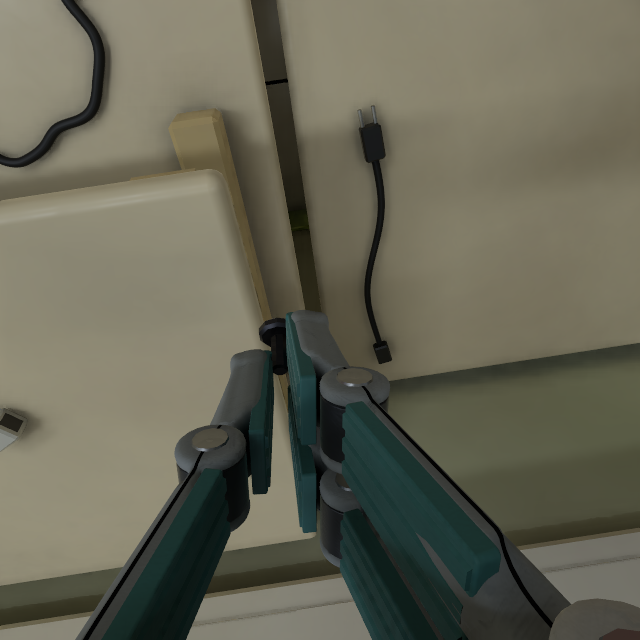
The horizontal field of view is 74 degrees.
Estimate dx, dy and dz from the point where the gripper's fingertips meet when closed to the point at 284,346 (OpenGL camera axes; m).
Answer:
(0.000, 0.015, -0.011)

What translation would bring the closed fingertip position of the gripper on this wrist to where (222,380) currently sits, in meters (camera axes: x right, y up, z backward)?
(-0.054, -0.017, -0.154)

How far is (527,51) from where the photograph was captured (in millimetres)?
379

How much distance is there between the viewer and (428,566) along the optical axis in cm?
5.7

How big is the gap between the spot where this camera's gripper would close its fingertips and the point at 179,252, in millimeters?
125

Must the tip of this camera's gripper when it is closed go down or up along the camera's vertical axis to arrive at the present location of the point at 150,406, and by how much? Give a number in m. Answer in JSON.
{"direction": "down", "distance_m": 0.036}

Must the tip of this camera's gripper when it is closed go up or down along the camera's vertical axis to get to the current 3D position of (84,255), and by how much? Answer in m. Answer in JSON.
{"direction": "up", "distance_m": 0.056}

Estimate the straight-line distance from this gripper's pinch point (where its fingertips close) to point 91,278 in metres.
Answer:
0.153

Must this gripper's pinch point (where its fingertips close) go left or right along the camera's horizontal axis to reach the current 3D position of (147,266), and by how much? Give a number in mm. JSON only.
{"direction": "left", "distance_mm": 80}

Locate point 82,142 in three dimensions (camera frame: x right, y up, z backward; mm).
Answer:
(-204, 153, -361)

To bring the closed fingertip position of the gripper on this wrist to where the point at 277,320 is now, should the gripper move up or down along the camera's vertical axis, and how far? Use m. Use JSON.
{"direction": "up", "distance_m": 0.023}

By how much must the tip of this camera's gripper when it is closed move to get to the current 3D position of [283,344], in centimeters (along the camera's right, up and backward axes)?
(0.0, 1.5, -1.2)

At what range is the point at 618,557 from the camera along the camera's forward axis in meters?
0.407

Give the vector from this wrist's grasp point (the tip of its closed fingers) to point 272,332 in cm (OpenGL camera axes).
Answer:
(-0.4, 1.9, -1.4)

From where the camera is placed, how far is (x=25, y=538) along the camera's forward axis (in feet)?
1.271

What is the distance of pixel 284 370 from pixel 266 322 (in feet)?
0.059

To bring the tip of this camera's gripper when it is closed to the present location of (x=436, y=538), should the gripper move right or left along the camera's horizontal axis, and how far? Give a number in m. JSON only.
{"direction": "right", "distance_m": 0.027}

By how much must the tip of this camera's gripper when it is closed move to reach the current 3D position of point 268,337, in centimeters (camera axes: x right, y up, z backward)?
(-0.6, 1.7, -1.6)
